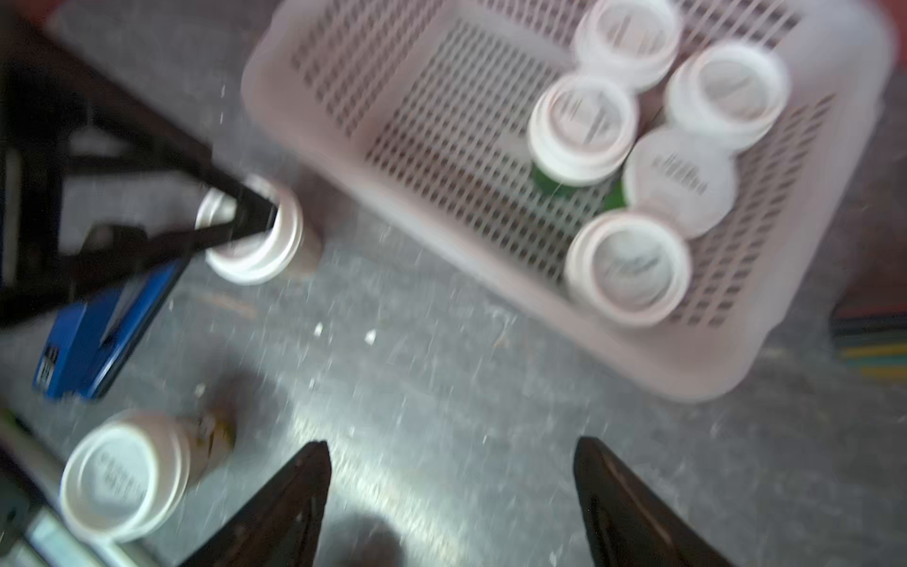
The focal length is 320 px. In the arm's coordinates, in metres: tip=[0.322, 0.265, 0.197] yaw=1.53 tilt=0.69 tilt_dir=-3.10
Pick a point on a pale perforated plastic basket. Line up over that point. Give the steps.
Pale perforated plastic basket: at (398, 89)
Where the gripper would land: (463, 391)
Offset right in the image ≈ -0.064 m
Offset up in the image ≈ 0.266 m
Image right, in the arm's axes = (cos(yaw), sin(yaw)) = (cos(1.53), sin(1.53)) = (0.041, 0.999)
Image up, in the arm's axes = (-sin(yaw), cos(yaw)) = (-0.999, 0.041)
Move = offset right · image right + offset up · image up = -0.064 · (0.041, 0.999) + 0.266 · (-0.999, 0.041) = (-0.268, -0.053) m
Target = tip + move = (0.322, 0.265) + (-0.268, -0.053) = (0.054, 0.212) m
Length of the move = √((-0.268)² + (-0.053)²) = 0.273 m
Lined up to begin with (within 0.02 m)? 0.273 ≥ 0.02, so no
